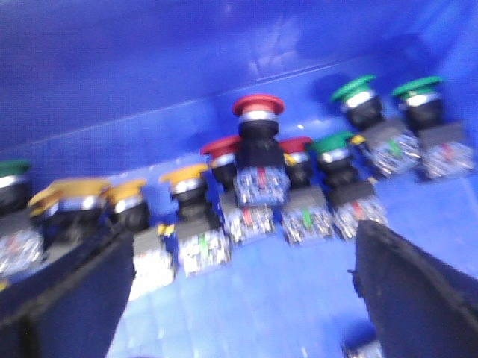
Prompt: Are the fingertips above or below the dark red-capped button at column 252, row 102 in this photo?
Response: below

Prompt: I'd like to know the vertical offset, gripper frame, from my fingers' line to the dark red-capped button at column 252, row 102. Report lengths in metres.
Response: 0.022 up

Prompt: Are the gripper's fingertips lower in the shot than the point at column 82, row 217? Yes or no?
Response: yes

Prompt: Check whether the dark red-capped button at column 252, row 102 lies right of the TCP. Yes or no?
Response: yes

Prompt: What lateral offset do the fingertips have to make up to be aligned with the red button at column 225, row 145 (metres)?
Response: 0.008 left

